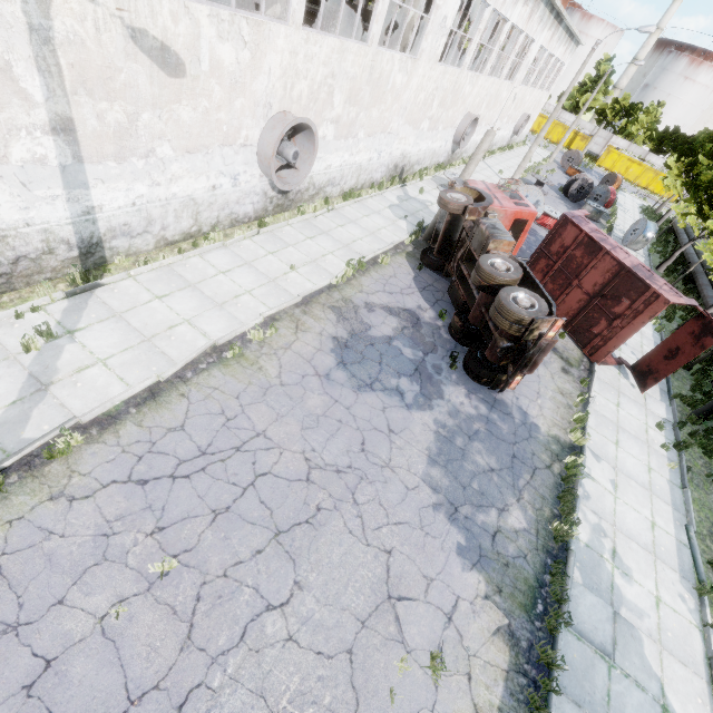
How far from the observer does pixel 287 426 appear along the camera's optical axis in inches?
299

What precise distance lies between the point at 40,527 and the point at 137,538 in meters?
1.31

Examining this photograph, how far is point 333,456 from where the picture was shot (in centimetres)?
745

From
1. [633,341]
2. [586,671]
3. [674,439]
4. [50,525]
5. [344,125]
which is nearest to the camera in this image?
[50,525]

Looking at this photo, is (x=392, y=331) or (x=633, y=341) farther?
(x=633, y=341)

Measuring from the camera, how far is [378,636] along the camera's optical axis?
559cm

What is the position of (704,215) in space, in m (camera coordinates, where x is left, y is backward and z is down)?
(-20.23, -20.72, -8.19)

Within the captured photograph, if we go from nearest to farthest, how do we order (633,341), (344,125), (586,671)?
(586,671)
(344,125)
(633,341)

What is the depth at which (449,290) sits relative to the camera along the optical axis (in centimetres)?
1338

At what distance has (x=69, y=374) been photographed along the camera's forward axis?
22.5ft

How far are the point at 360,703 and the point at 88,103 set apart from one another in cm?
1115

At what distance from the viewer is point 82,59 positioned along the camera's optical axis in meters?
6.37

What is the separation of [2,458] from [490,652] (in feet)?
27.9

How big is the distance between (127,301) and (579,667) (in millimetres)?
11732

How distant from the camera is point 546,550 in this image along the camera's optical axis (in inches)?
296

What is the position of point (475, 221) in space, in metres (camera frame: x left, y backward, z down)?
(-3.85, -11.55, -4.39)

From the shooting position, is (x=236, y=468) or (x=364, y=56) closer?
(x=236, y=468)

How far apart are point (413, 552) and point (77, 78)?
34.9ft

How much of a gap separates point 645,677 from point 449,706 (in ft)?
13.2

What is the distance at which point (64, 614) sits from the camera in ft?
15.4

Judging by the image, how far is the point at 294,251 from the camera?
12.2 metres

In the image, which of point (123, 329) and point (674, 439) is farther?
point (674, 439)

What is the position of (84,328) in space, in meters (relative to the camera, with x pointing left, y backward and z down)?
(5.83, -7.64, -0.61)
